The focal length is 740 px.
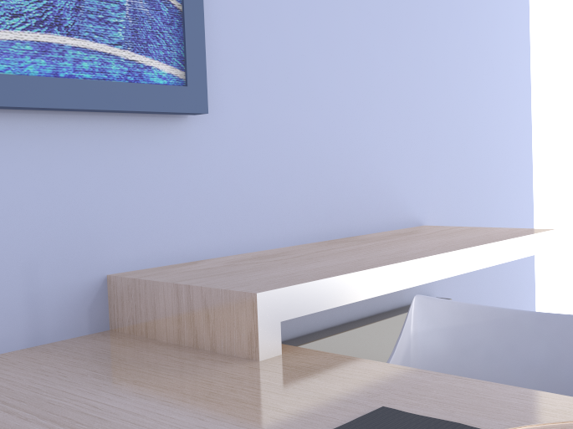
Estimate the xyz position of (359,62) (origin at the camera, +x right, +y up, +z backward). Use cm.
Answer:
(22, 47, -229)

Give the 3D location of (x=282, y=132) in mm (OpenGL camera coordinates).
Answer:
(-12, 225, -2035)

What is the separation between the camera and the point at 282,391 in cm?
114

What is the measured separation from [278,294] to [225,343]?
5.4 inches

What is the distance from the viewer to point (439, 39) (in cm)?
264

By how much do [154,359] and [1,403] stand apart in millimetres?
304

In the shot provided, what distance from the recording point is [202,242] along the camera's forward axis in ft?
5.98

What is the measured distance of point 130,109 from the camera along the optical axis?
1573 millimetres

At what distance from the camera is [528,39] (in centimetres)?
317

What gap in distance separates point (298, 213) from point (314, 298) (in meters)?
0.68

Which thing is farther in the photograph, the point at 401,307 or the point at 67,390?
the point at 401,307

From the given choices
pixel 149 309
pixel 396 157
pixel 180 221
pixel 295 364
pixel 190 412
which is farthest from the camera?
pixel 396 157

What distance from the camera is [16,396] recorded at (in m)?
1.16

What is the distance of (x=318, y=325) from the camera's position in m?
2.16

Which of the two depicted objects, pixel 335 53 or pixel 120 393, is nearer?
pixel 120 393

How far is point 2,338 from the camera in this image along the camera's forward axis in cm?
144

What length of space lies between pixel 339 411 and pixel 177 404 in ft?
0.79

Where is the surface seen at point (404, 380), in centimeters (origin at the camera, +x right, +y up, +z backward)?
(19, -26, -117)

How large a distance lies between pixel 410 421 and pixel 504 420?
12 centimetres

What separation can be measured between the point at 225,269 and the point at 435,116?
1276 millimetres

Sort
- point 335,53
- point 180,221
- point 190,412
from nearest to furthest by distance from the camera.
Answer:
point 190,412 → point 180,221 → point 335,53

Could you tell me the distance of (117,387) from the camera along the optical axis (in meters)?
1.19

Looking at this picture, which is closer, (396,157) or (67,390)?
(67,390)
